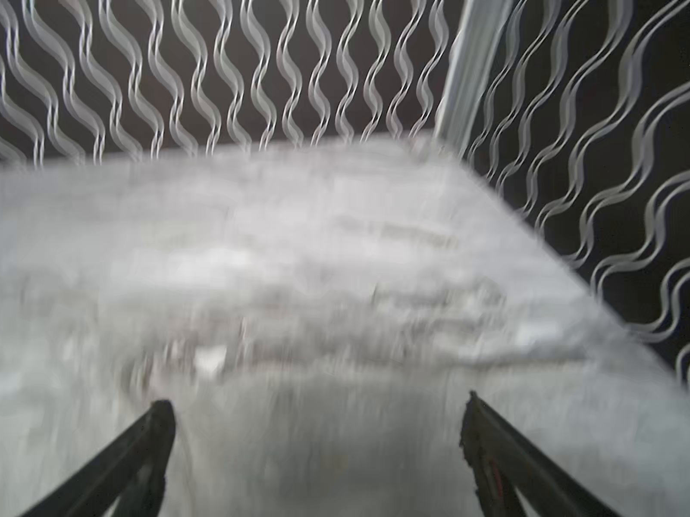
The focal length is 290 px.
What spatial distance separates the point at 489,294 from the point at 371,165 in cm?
21.3

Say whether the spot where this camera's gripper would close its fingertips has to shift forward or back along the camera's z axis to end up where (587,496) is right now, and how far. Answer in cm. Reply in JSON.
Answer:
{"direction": "back", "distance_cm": 3.1}

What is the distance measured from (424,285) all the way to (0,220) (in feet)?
1.422

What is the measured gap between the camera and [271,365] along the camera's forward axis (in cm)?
19.1

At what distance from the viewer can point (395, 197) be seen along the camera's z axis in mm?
331

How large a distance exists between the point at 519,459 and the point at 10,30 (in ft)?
1.905

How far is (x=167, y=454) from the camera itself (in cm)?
8.6

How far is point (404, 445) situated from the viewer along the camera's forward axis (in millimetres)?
166

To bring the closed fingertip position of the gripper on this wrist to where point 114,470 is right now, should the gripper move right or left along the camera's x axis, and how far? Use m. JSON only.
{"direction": "left", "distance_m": 0.044}

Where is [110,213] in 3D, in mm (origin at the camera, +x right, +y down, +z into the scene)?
(-253, -45, 290)

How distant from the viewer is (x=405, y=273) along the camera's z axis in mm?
253

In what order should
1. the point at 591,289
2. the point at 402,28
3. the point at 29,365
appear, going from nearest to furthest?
the point at 29,365 < the point at 591,289 < the point at 402,28

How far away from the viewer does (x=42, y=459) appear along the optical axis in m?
0.147

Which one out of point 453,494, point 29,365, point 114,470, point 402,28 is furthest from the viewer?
point 402,28

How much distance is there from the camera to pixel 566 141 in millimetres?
320

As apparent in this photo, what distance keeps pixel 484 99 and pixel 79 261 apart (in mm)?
527

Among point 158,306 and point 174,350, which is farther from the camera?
point 158,306

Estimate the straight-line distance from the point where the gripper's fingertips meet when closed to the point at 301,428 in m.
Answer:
0.086

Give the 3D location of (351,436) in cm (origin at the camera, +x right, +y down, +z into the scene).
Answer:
(0.3, 9.4, 16.7)

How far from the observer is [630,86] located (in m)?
0.257

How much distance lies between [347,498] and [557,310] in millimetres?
195

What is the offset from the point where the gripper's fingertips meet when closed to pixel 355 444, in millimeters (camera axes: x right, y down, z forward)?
(14, 48, 69)

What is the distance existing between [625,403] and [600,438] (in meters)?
0.032

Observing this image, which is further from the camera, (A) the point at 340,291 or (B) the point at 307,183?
(B) the point at 307,183

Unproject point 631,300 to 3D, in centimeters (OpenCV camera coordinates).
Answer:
(25.4, 3.5, 28.2)

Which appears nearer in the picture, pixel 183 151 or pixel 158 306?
pixel 158 306

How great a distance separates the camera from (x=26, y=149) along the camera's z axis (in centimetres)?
38.1
